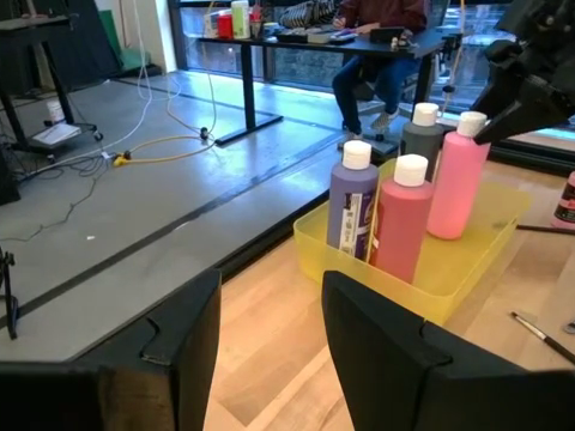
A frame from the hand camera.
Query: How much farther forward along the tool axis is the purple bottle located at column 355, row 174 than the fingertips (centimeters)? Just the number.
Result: 29.5
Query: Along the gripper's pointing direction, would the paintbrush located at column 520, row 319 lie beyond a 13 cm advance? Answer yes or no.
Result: yes
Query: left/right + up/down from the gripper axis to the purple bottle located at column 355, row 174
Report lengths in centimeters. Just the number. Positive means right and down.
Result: 11.3, 3.7
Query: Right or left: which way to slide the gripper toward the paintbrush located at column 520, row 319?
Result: right
